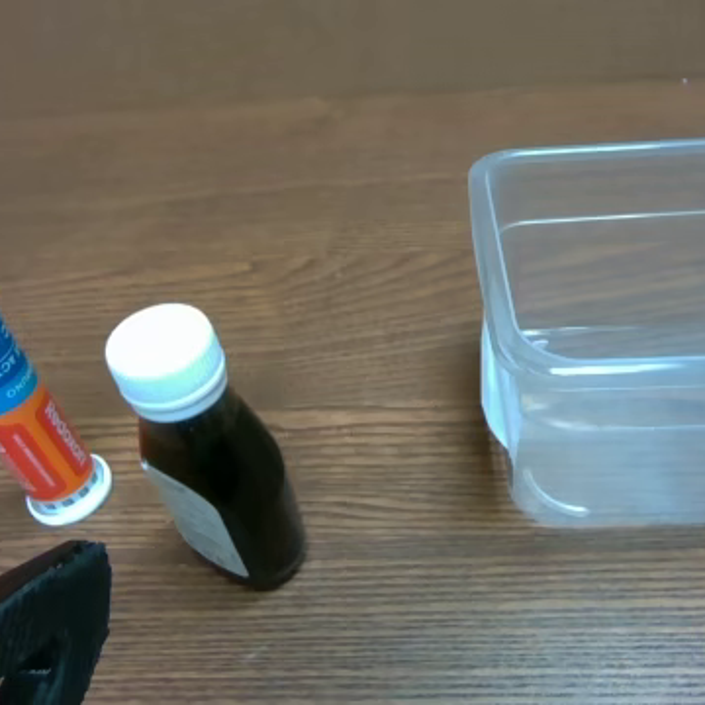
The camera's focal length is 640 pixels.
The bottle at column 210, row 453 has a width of 3.8 cm.
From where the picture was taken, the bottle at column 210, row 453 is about 18.9 cm away.
